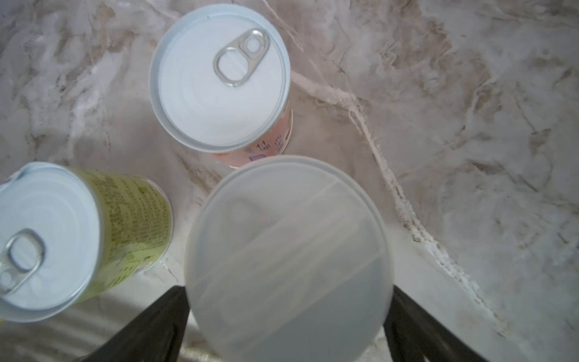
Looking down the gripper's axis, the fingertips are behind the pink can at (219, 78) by 5.6 cm.
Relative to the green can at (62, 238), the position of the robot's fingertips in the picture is lower.
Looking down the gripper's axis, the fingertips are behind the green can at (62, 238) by 1.7 cm.
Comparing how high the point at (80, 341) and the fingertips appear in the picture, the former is lower.
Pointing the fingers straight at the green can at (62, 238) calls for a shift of 11.5 cm to the left and 1.6 cm up.
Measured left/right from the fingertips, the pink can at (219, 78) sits 3.6 cm to the left.
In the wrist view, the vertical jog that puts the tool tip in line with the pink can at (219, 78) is 8.5 cm up.
